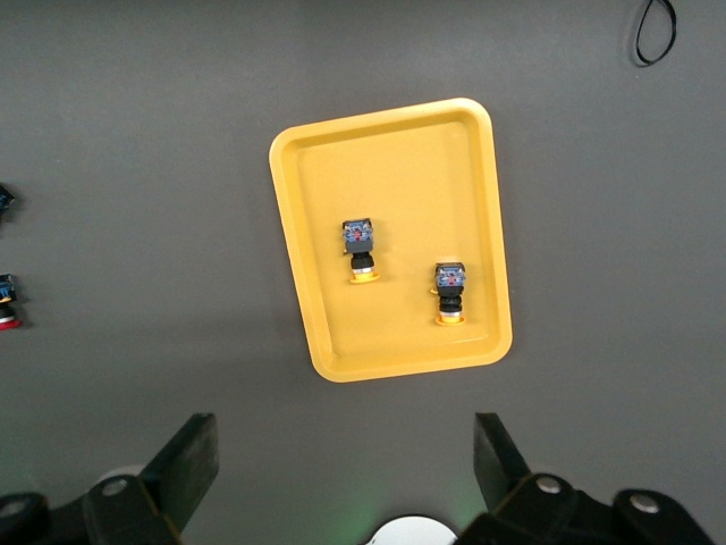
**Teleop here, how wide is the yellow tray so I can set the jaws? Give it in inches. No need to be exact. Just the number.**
10

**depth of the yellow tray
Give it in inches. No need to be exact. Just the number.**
21

